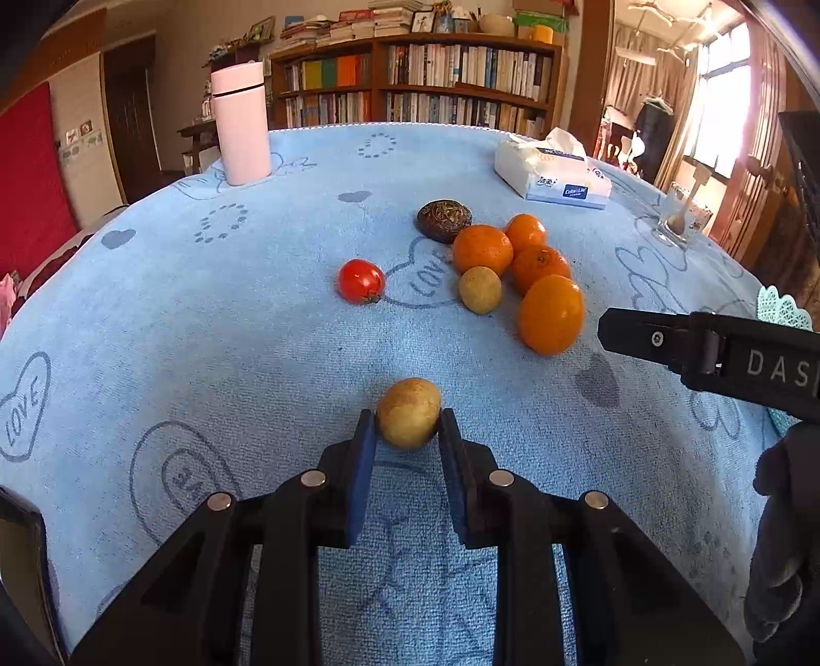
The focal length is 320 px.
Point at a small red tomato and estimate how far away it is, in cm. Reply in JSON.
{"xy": [360, 278], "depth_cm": 16.9}
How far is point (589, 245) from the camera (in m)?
0.242
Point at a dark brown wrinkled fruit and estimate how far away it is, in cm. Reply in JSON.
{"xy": [442, 218], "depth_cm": 21.8}
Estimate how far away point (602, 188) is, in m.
0.290
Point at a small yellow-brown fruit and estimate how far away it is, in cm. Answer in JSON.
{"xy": [408, 408], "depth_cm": 11.1}
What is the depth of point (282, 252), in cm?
21.0
